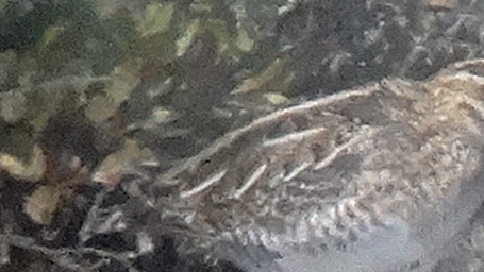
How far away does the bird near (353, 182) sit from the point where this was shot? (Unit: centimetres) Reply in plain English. About 121 cm from the camera.
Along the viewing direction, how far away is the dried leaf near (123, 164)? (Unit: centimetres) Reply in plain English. The camera is 121 cm from the dried leaf near (123, 164).
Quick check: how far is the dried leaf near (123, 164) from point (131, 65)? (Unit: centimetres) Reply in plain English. Straight line: 5 cm.
